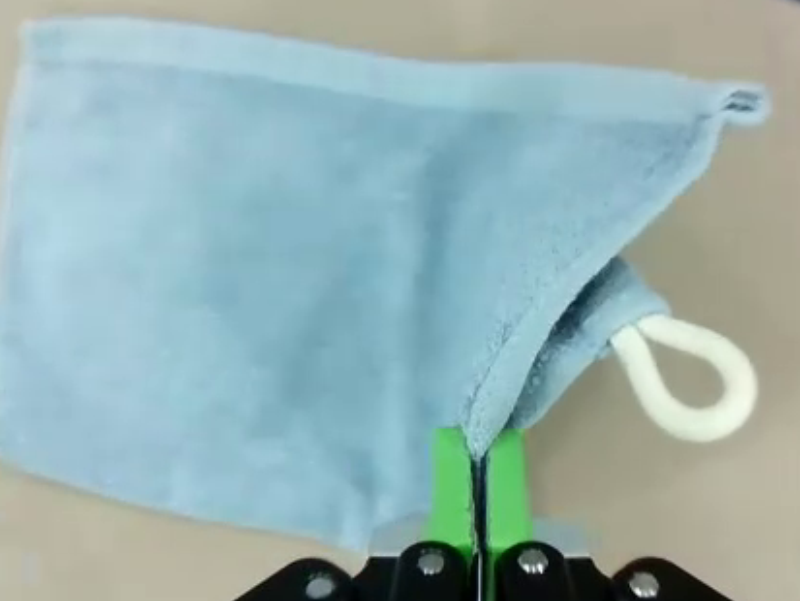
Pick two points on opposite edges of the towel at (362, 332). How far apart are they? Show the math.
Real span ≈ 21.0 cm
Edge pixels: (341, 546), (390, 58)
Apparent span = √((390 - 341)² + (546 - 58)²) = 490 px
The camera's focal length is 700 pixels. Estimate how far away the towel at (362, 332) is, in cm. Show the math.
Distance from the camera = focal length · real span / apparent span = 700 · 21.0 / 490 = 30.0 cm
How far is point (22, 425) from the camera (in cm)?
27.6
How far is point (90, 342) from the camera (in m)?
0.275
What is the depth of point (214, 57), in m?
0.268
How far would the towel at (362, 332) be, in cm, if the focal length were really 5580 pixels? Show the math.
Distance from the camera = focal length · real span / apparent span = 5580 · 21.0 / 490 = 239.1 cm
